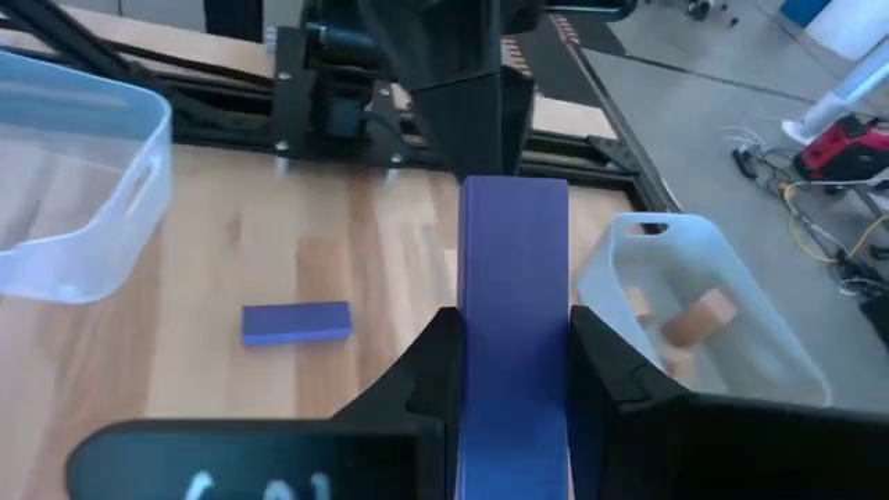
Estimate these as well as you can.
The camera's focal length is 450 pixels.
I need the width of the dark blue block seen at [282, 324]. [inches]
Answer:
1.0 inches
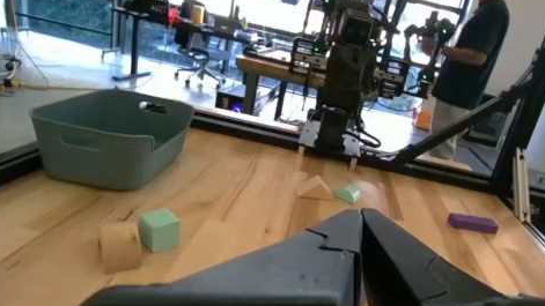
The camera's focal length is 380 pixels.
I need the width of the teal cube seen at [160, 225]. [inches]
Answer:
1.5 inches
